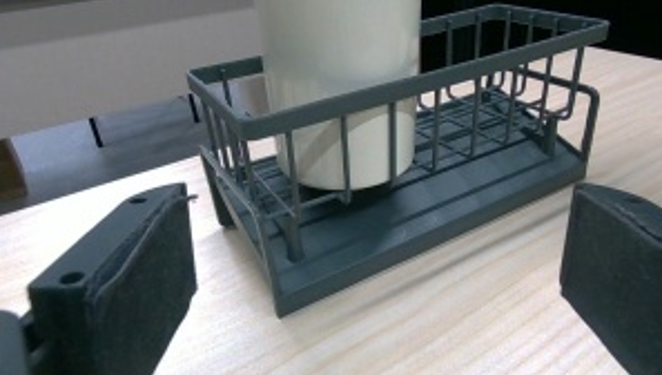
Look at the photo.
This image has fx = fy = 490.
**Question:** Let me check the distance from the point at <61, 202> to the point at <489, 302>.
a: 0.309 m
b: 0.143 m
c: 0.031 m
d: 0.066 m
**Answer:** a: 0.309 m

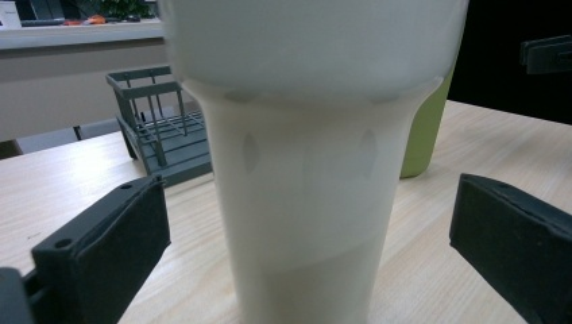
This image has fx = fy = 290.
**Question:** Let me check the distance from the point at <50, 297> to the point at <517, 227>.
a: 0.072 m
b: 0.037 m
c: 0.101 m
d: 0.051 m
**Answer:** c: 0.101 m

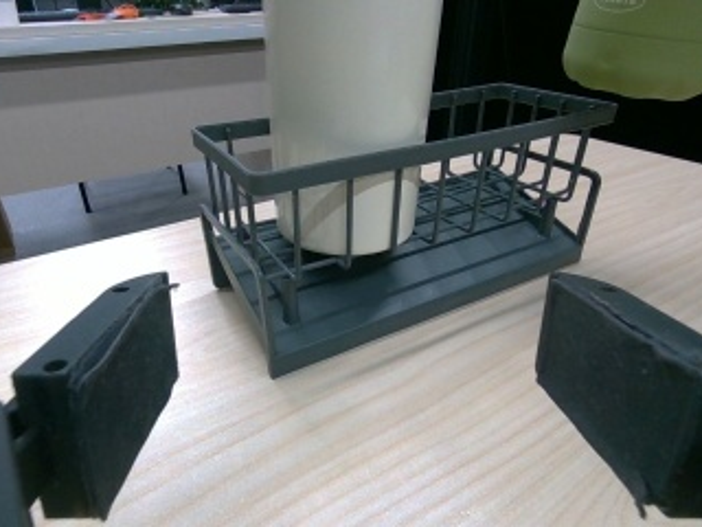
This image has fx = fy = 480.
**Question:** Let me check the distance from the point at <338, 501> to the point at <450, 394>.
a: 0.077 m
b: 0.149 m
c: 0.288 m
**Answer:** a: 0.077 m

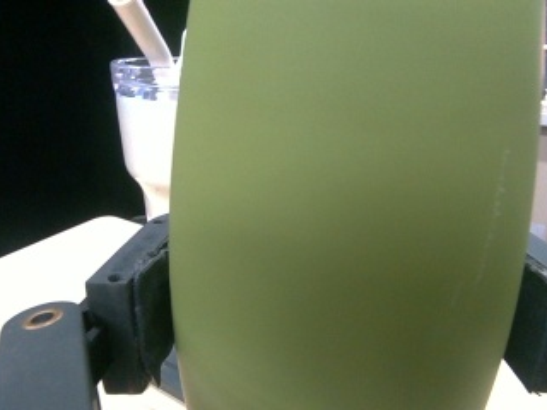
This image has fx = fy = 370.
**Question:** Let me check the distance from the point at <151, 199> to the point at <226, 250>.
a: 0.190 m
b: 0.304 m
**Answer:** a: 0.190 m

